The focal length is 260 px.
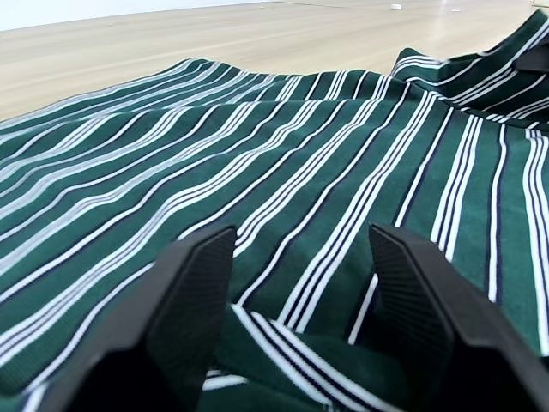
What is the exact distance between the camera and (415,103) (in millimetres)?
238

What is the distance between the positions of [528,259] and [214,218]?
0.156 metres

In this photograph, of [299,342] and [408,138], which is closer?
[299,342]

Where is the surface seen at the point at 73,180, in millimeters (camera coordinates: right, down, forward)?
(-129, -25, 163)

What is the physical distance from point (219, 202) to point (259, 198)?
24 millimetres

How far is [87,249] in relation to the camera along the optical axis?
0.132m

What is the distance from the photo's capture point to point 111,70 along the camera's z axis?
0.317 metres

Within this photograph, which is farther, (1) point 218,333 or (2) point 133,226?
(2) point 133,226

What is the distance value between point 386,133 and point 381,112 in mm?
39

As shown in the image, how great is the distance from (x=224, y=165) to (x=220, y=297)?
0.373ft

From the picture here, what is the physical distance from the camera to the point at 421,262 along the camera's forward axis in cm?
6.6

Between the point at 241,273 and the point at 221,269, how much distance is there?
0.036m

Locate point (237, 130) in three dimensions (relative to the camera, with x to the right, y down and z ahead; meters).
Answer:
(-0.035, -0.074, 0.212)

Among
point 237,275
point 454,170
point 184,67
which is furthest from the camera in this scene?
point 184,67

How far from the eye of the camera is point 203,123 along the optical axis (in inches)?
8.43

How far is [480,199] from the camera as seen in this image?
149 mm

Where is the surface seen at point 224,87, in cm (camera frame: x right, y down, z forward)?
(-6.0, -14.4, 28.2)

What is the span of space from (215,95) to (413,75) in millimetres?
197

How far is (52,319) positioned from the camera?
0.107 meters

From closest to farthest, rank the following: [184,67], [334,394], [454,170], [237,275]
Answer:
[334,394] → [237,275] → [454,170] → [184,67]

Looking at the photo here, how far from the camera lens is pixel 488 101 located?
0.751 feet

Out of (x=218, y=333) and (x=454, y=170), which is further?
(x=454, y=170)

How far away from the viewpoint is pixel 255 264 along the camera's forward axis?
121 mm
